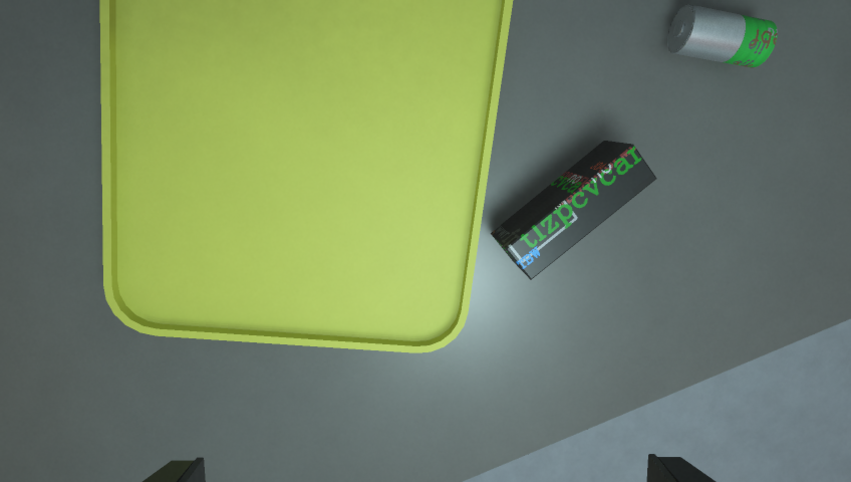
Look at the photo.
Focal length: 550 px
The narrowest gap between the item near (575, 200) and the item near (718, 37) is 5.9 cm.
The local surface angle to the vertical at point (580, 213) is 90 deg.
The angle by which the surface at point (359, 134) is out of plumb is 90 deg.
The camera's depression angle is 75 deg.
